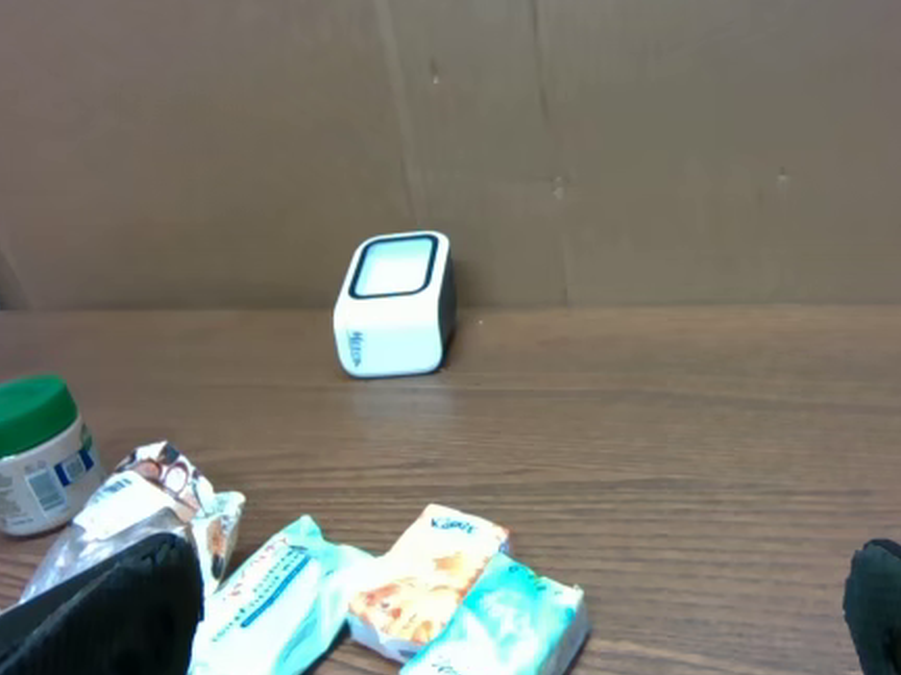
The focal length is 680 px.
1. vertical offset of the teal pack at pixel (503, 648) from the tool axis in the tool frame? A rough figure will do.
down 16 cm
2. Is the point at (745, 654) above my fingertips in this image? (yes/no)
no
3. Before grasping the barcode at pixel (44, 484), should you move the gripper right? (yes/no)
no
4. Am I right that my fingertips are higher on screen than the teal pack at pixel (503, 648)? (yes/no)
yes
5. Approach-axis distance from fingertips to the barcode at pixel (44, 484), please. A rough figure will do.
26 cm
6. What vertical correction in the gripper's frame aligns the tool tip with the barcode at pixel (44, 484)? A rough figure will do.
down 19 cm
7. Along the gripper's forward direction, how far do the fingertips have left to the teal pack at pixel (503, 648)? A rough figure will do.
12 cm
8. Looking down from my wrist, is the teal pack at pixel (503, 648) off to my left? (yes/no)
yes
